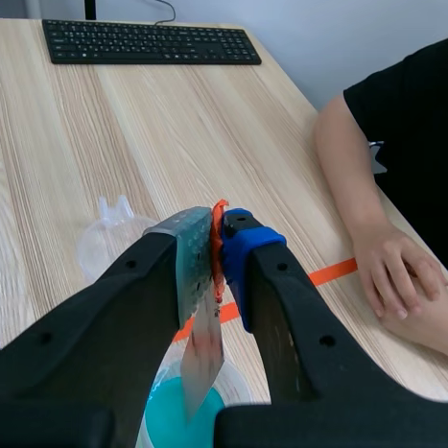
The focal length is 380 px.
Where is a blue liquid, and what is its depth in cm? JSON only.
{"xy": [168, 428], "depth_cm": 34.6}
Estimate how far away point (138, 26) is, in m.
0.748
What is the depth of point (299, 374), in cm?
6.3
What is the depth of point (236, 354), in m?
0.425
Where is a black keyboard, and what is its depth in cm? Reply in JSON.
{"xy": [77, 42], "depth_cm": 66.6}
